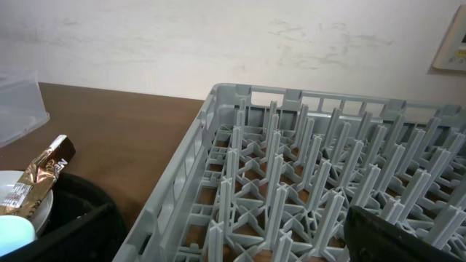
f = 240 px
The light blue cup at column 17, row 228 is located 196 mm from the end effector's fingertips.
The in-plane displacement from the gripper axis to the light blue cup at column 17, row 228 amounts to 169 mm to the left and 77 mm down.
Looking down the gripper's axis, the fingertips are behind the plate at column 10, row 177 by 188 mm.
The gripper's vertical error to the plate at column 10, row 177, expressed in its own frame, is 118 mm down.
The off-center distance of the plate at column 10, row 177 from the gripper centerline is 300 mm to the left.
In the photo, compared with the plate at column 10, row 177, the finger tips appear lower.
